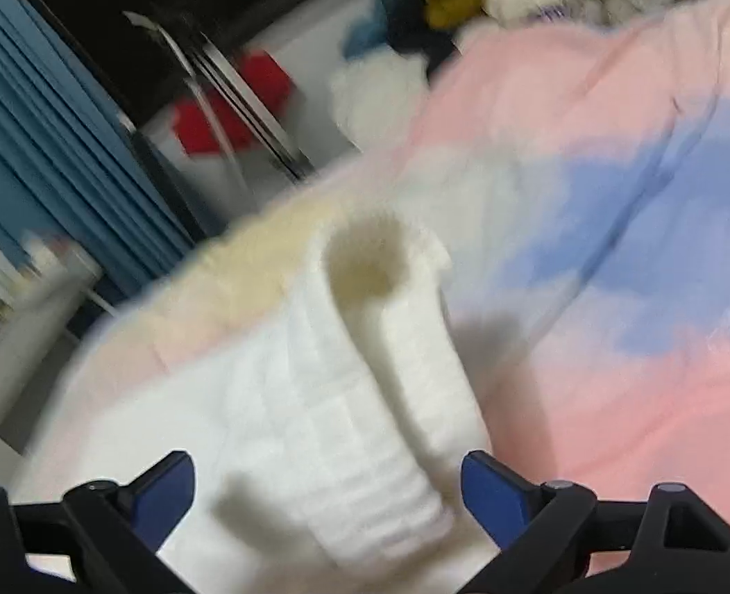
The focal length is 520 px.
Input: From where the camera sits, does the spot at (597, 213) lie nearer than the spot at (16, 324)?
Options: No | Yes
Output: Yes
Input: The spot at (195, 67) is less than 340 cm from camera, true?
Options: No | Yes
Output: Yes
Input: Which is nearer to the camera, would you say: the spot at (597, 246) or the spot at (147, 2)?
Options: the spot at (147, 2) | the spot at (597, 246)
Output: the spot at (597, 246)
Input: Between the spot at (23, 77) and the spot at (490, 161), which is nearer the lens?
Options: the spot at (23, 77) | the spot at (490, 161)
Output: the spot at (490, 161)
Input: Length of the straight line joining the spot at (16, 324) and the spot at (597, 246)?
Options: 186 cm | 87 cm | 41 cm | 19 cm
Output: 186 cm
